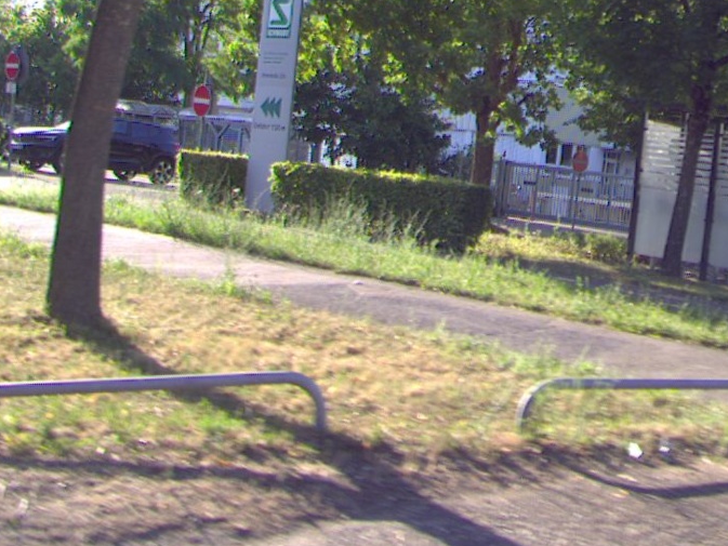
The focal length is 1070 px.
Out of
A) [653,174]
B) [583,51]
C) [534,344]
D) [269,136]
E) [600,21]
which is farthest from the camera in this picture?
[269,136]

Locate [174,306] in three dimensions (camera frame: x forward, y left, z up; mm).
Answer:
(9525, 1510, -250)

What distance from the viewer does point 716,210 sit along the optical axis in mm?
17443

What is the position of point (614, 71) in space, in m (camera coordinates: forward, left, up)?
(15.06, -3.61, 2.80)

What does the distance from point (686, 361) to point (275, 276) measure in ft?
16.4

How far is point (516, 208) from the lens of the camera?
3998cm

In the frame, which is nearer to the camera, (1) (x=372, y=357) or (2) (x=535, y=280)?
(1) (x=372, y=357)

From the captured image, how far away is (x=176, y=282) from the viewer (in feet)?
34.9

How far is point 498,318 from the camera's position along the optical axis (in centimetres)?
1017

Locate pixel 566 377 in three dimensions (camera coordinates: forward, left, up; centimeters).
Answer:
(740, -141, -71)

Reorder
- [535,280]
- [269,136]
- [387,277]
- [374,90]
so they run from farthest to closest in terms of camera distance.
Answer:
1. [374,90]
2. [269,136]
3. [535,280]
4. [387,277]

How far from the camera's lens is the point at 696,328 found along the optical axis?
1011 centimetres

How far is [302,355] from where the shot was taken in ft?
26.4

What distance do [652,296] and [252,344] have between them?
268 inches

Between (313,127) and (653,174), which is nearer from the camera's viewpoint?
(653,174)

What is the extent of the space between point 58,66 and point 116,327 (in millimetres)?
48740

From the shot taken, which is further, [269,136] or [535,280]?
[269,136]

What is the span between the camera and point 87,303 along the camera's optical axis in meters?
8.09

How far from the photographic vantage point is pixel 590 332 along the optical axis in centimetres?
972

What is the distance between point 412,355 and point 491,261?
27.7 ft

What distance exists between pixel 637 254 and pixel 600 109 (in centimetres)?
778

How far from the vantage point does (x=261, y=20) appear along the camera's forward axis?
72.4 feet

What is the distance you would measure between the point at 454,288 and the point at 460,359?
3.82 m
